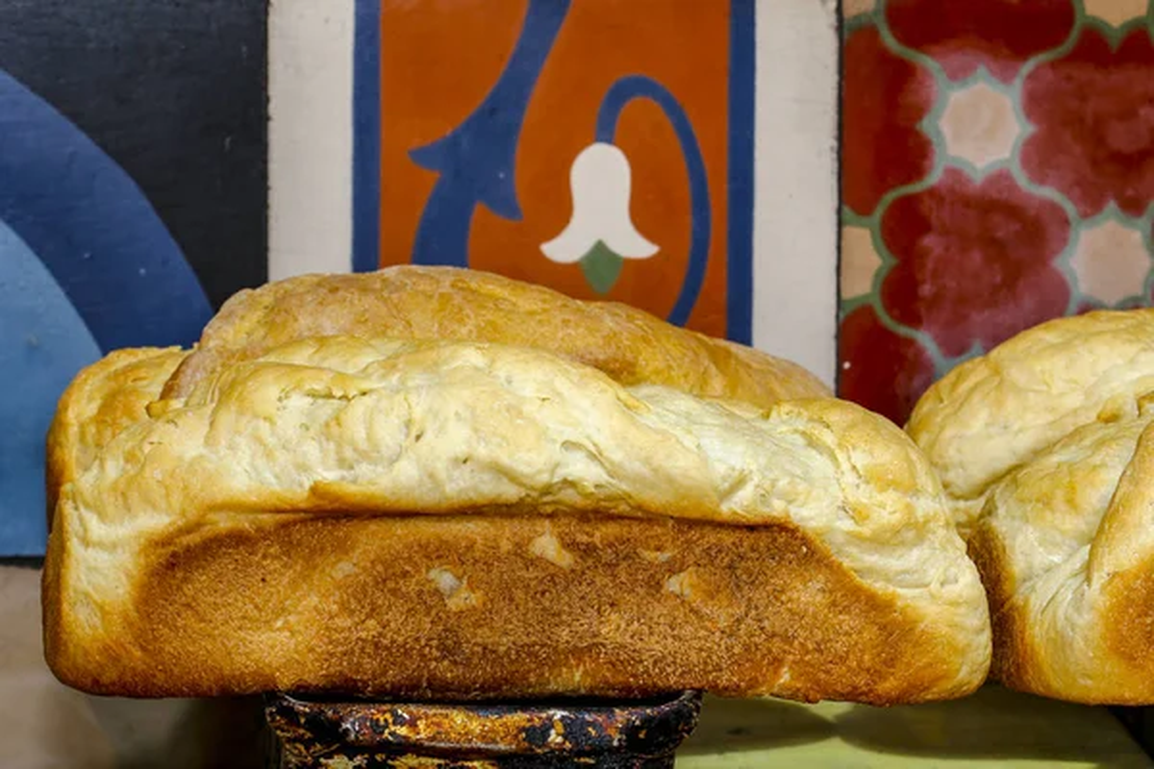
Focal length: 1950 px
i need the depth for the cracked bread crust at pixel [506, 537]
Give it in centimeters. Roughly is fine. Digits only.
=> 59
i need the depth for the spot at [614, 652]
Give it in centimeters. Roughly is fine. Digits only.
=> 60
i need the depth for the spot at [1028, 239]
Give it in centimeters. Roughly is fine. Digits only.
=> 80
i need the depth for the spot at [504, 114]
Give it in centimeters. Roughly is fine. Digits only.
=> 78
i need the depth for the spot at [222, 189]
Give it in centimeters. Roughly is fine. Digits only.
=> 76
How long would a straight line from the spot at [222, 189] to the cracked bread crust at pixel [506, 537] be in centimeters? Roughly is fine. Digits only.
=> 25
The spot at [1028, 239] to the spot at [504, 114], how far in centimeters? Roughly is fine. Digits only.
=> 22
